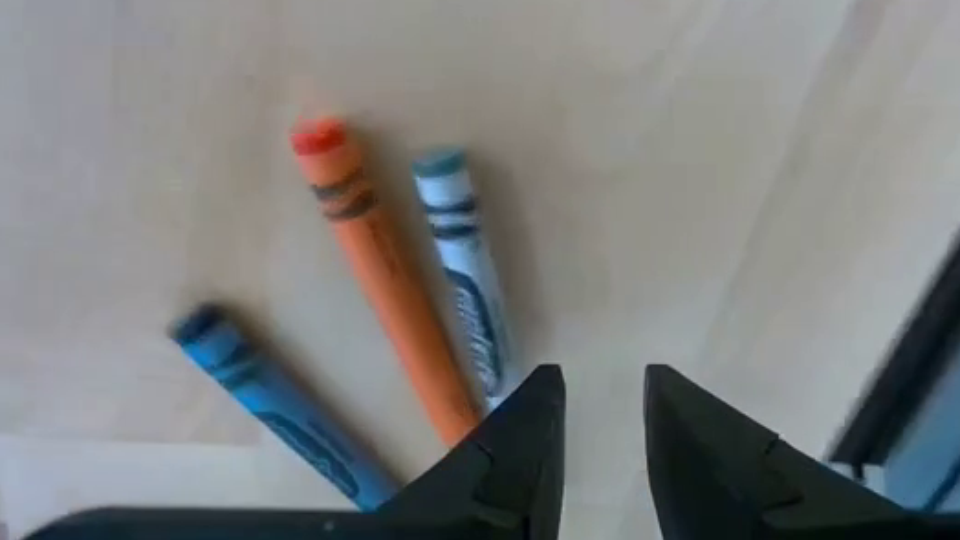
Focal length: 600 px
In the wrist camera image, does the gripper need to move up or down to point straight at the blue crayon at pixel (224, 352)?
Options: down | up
up
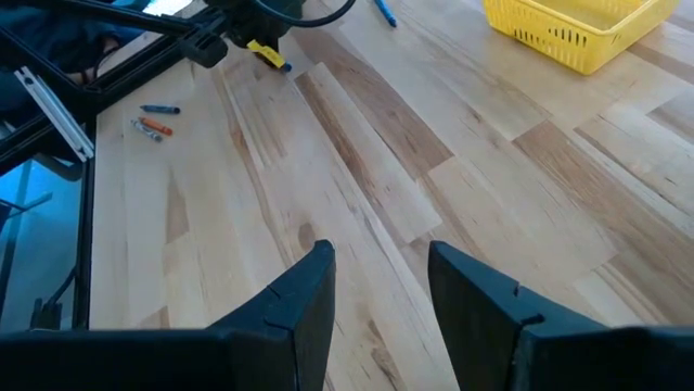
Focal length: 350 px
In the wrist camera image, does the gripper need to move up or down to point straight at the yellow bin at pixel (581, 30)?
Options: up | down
up
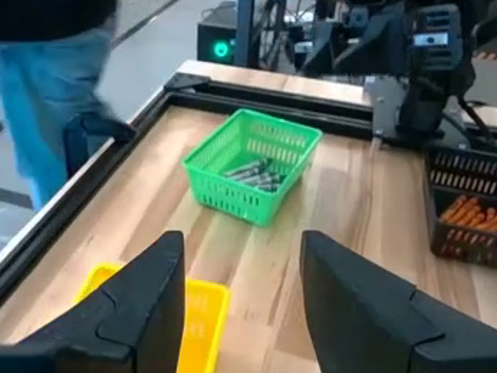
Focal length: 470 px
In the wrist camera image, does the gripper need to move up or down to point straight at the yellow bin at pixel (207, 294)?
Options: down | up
down
